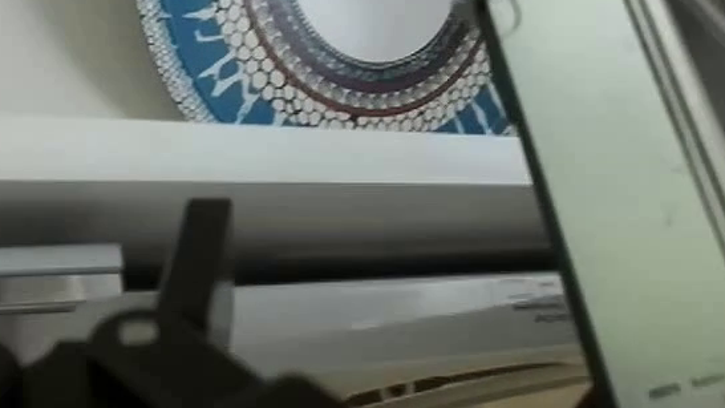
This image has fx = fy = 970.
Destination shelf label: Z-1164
Input: the depth at the spot at (1, 383) (cm)? Answer in JSON.
Output: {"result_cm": 10.4}
Input: How far from the camera would you say the spot at (379, 323) is (cm)? Answer in JSON.
Output: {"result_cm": 33.8}
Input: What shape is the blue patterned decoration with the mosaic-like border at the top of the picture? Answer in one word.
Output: Round
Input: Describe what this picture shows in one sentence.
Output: A dark gripper is in front of a grey, shiny surface beneath a white shelf, with a round blue patterned frame above and a tilted pale panel with a dark edge on the right.
Input: Along the viewing direction, how far away is the spot at (359, 23) (cm)? Answer in JSON.
Output: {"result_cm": 74.8}
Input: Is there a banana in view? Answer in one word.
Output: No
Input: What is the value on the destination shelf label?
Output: The destination shelf label is Z-1164.
